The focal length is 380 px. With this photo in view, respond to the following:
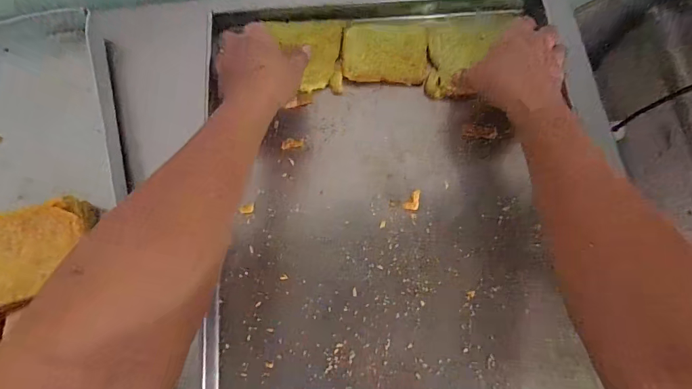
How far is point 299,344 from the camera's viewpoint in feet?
1.25

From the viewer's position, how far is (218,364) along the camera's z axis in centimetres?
37.3

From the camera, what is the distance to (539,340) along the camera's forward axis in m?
0.37

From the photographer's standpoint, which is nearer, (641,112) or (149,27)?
(149,27)

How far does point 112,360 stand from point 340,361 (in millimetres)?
244

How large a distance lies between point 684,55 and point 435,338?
594 millimetres

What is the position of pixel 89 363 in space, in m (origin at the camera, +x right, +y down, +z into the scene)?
(-0.114, 0.075, 0.168)

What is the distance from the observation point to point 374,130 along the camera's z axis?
44.2cm

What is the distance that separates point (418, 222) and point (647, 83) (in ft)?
1.74

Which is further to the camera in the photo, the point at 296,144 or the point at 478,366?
the point at 296,144

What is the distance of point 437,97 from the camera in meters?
0.45

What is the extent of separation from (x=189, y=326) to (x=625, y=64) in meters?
0.80

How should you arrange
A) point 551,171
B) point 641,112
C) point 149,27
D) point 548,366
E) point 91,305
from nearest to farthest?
point 91,305 < point 551,171 < point 548,366 < point 149,27 < point 641,112

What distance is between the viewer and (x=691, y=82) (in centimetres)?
56.7

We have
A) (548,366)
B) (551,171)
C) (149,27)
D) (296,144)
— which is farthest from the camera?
(149,27)

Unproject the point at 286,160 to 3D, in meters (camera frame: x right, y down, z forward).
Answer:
(-0.068, -0.038, 0.429)

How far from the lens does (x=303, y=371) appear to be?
374 mm

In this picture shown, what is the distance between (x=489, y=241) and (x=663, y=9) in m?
0.55

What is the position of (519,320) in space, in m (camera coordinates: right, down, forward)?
(0.173, 0.126, 0.377)

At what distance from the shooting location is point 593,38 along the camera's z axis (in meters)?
0.72

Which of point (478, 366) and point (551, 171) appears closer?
point (551, 171)

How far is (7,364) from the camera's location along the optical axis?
0.15 m

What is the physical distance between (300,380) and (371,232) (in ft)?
0.54
